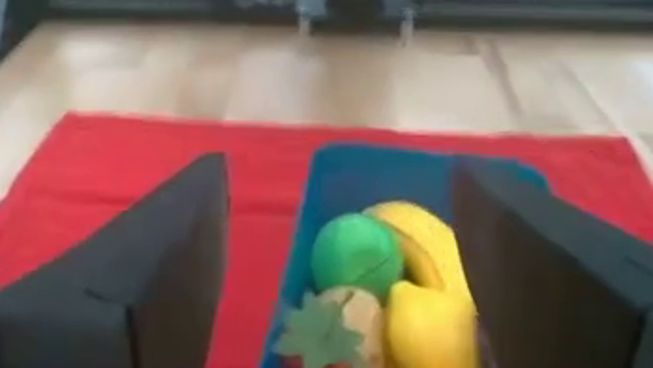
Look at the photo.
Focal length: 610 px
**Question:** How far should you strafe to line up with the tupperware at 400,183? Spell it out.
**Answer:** Six centimetres right.

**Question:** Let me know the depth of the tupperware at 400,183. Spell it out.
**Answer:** Thirty-five centimetres.

